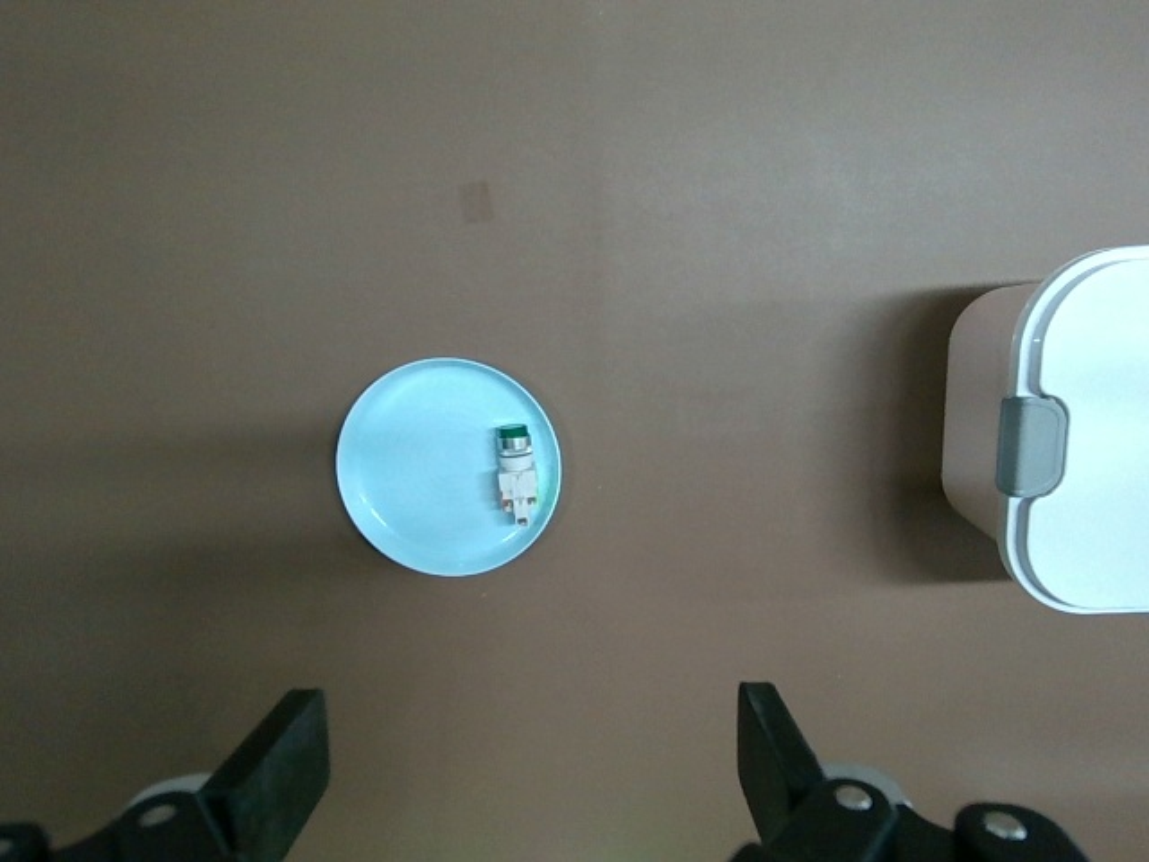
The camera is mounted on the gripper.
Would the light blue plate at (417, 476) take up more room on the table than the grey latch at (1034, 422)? Yes
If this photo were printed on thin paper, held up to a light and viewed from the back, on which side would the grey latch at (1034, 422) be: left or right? Left
